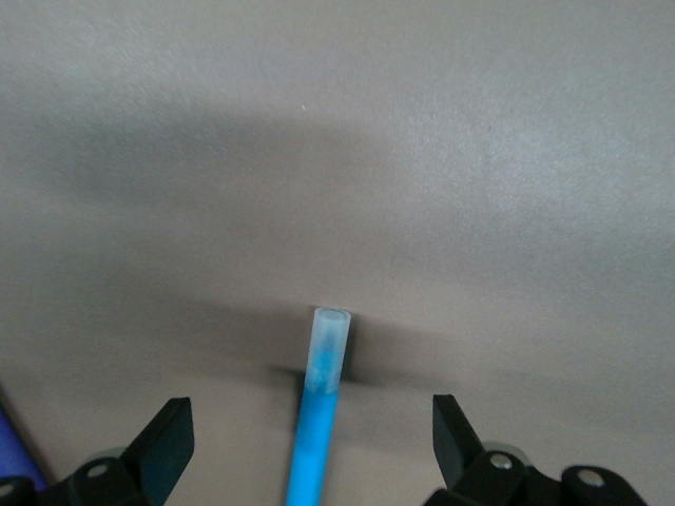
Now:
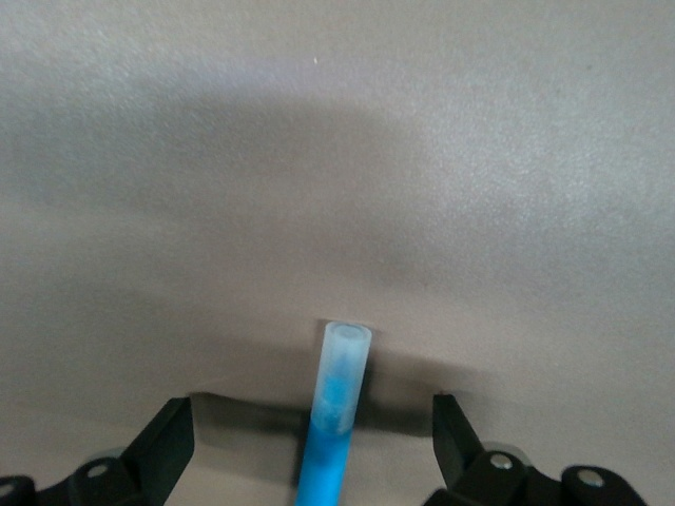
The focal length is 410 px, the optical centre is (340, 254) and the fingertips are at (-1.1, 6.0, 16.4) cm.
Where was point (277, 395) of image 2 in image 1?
[273, 357]
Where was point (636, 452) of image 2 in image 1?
[566, 411]
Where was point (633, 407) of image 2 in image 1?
[562, 374]
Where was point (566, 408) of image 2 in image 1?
[508, 375]
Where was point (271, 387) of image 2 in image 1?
[267, 351]
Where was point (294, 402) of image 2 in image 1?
[288, 362]
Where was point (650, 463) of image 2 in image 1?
[577, 419]
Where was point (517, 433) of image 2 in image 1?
[470, 397]
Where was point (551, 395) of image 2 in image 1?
[495, 365]
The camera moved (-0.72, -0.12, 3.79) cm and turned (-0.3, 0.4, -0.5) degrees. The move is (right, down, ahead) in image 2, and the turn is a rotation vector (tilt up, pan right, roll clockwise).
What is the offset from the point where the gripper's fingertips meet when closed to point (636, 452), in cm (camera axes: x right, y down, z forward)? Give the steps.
Match in image 1: (566, 411)
Lens distortion: small
With the camera's turn undone = (566, 411) rotated by (0.3, -0.4, 0.5) degrees = (560, 410)
Shift in x = 560 − 636 = -76 px
Pixels from centre = 560 − 340 = 220 px
Depth = (focal length × move right − pixels from centre × move ahead) ÷ shift = (410 × (-0.72) − 220 × 3.79) ÷ (-76) = (-295.2 − 833.8) ÷ (-76) = -1129 ÷ (-76) = 14.9 cm
Right of the camera ≈ 10.9 cm
Down from the camera ≈ 7.3 cm
Offset = (right, down, depth) − fingertips = (10.9, 7.3, 14.9) − (-1.1, 6.0, 16.4) = (12.0, 1.3, -1.5) cm
Between the fingers? no
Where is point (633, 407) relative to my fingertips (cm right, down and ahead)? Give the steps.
Match in image 1: (562, 374)
Lens distortion: small
With the camera's turn undone = (562, 374) rotated by (0.3, -0.4, 0.5) degrees = (557, 373)
Shift in x = 557 − 633 = -76 px
Pixels from centre = 557 − 340 = 217 px
Depth = (focal length × move right − pixels from centre × move ahead) ÷ shift = (410 × (-0.72) − 217 × 3.79) ÷ (-76) = (-295.2 − 822.43) ÷ (-76) = -1117.63 ÷ (-76) = 14.7 cm
Right of the camera ≈ 10.7 cm
Down from the camera ≈ 5.6 cm
Offset = (right, down, depth) − fingertips = (10.7, 5.6, 14.7) − (-1.1, 6.0, 16.4) = (11.8, -0.4, -1.7) cm
Between the fingers? no
